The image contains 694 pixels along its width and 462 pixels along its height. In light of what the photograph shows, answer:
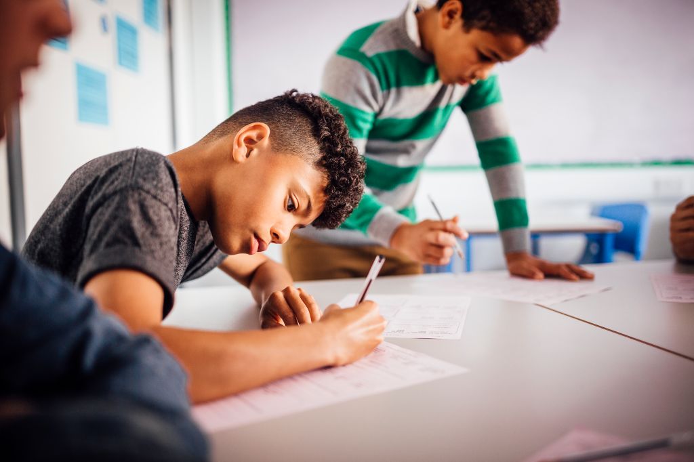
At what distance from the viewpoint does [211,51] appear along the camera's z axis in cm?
305

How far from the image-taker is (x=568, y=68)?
346 cm

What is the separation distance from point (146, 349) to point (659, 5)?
14.1 feet

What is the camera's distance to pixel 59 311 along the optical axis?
359mm

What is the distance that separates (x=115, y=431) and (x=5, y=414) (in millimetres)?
64

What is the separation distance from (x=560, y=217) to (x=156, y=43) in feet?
8.85

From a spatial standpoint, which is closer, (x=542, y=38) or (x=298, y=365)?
(x=298, y=365)

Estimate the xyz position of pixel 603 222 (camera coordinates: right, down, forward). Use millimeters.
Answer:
(1552, -51, 2938)

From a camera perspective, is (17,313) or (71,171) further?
(71,171)

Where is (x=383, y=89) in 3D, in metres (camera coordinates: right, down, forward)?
(0.10, -0.39, 1.33)

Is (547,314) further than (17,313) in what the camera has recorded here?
Yes

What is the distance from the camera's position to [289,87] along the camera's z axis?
3.23 meters

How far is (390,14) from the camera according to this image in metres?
3.28

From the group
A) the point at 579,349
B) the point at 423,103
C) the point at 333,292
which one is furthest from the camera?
the point at 423,103

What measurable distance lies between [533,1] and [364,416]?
106 centimetres

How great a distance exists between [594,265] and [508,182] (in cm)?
40

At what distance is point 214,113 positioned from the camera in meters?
3.11

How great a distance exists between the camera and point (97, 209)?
1.99ft

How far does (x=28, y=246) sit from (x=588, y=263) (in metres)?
3.50

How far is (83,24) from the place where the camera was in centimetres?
170

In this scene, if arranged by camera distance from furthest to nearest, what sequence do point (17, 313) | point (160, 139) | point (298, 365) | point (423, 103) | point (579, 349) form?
point (160, 139)
point (423, 103)
point (579, 349)
point (298, 365)
point (17, 313)

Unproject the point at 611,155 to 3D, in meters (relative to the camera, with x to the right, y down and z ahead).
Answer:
(1.94, -0.55, 3.56)

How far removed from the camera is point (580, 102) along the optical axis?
137 inches
